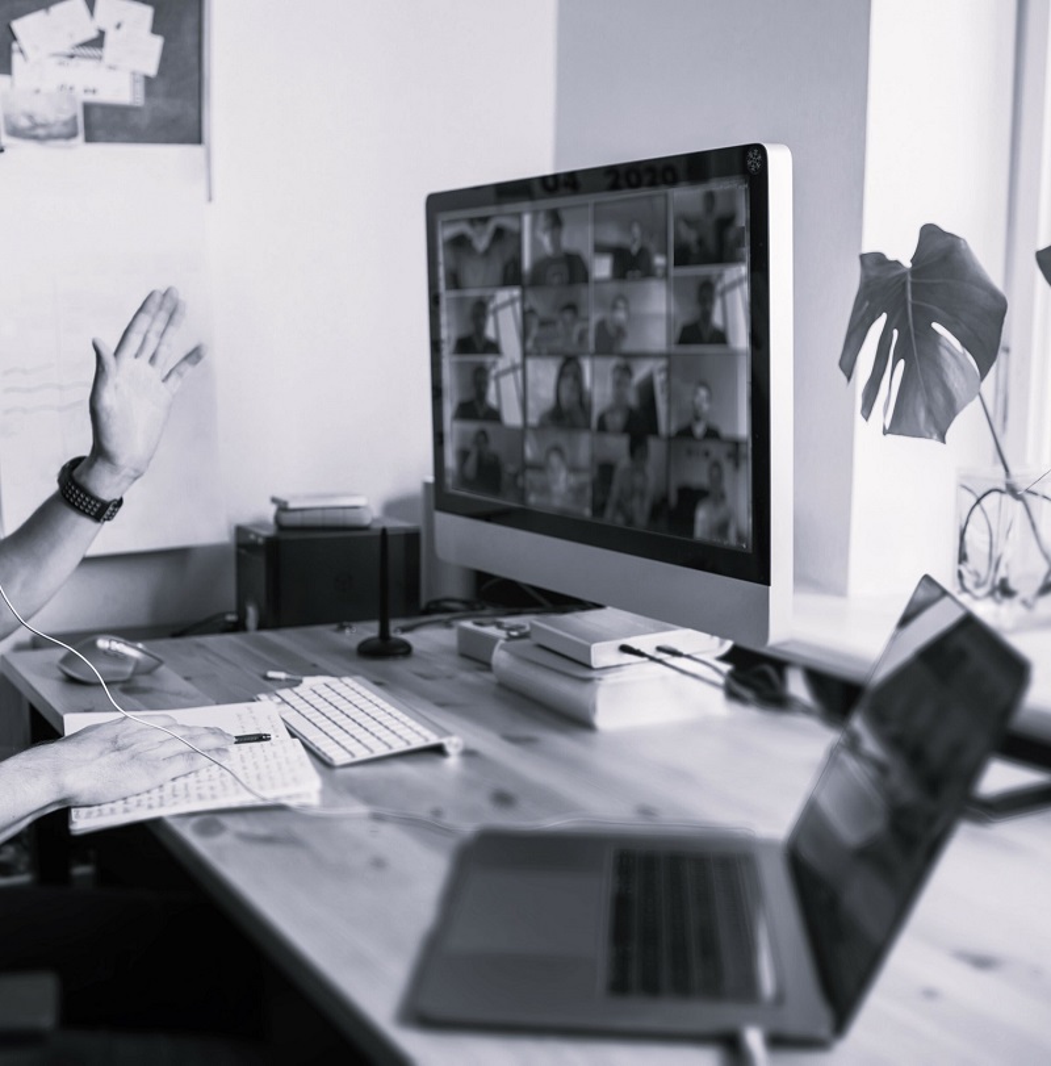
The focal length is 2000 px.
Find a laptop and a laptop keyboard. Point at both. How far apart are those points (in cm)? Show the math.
Laptop: at (729, 882), depth: about 142.8 cm
Laptop keyboard: at (685, 926), depth: about 136.8 cm
Difference in the image plane: about 4.1 cm
Depth difference = 142.8 - 136.8 = 6.0 cm
Total distance = sqrt(difference in the image plane^2 + depth difference^2) = sqrt(4.1^2 + 6.0^2) = 7.3 cm
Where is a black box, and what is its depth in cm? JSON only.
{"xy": [323, 575], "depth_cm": 235.9}
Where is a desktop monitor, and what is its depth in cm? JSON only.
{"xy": [620, 384], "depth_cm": 184.7}
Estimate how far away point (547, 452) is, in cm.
195.0
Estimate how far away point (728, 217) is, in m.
1.701
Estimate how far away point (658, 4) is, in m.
2.449
